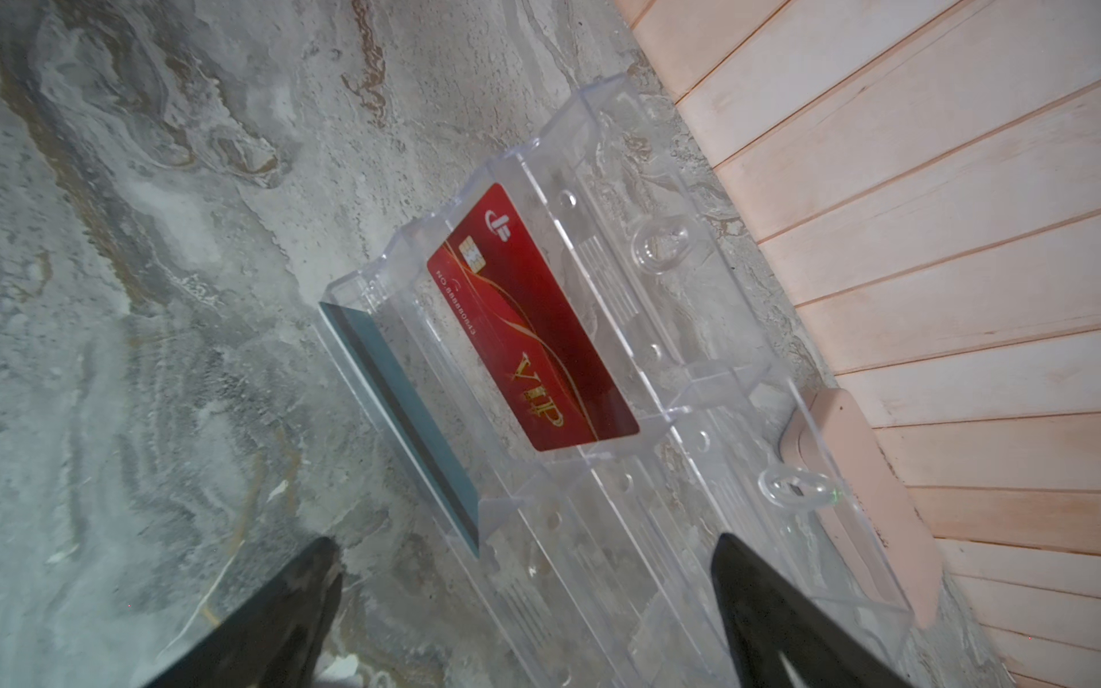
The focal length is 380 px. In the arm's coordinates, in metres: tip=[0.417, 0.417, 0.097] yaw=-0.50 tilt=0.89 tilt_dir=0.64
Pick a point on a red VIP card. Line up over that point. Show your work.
Red VIP card: at (491, 273)
Spot straight below the gripper: (443, 524)
Error right in the picture ~ -0.007 m, ignoring height (the point only appears right of the landing spot because of the viewpoint)
Error up in the picture ~ 0.079 m
Picture right, in the arm's axes = (cos(yaw), sin(yaw)) = (cos(-0.50), sin(-0.50)) = (0.878, -0.479)
Picture up, in the arm's axes = (-sin(yaw), cos(yaw)) = (0.479, 0.878)
Move = error right * picture right + error up * picture up = -0.007 * (0.878, -0.479) + 0.079 * (0.479, 0.878) = (0.032, 0.073) m
Target = tip + move = (0.417, 0.417) + (0.032, 0.073) = (0.449, 0.490) m
Distance to move = sqrt(0.032**2 + 0.073**2) = 0.080 m
Already lined up (within 0.02 m)? 0.080 >= 0.02, so no
